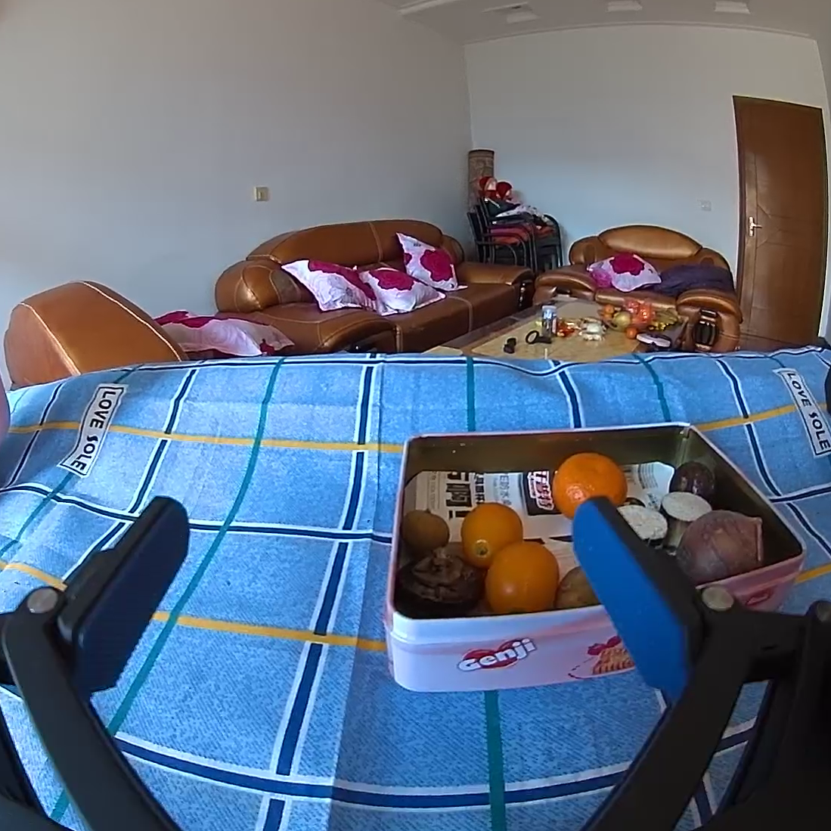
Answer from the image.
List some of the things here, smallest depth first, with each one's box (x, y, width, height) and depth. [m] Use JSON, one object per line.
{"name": "dark brown dried fruit", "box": [675, 510, 88, 74], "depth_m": 0.158}
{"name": "orange fruit", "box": [485, 541, 75, 74], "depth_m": 0.184}
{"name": "dark brown dried fruit", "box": [394, 547, 90, 72], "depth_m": 0.195}
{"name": "orange fruit", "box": [460, 502, 63, 67], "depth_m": 0.220}
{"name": "dark brown dried fruit", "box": [669, 461, 46, 39], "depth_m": 0.226}
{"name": "orange fruit", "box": [552, 452, 76, 67], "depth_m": 0.247}
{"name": "pink rectangular tin box", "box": [385, 423, 420, 268], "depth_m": 0.296}
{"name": "white pink floral pillow", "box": [156, 310, 137, 46], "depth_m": 1.341}
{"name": "wooden coffee table", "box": [426, 298, 223, 64], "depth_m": 1.718}
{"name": "white pink floral pillow", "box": [282, 260, 95, 52], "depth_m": 2.263}
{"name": "brown leather sofa", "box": [216, 219, 318, 134], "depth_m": 2.343}
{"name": "white pink floral pillow", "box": [360, 266, 85, 49], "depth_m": 2.516}
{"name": "white pink floral pillow", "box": [588, 253, 74, 39], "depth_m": 2.970}
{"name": "white pink floral pillow", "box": [397, 233, 63, 58], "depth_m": 3.049}
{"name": "brown leather sofa", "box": [534, 225, 209, 127], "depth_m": 3.076}

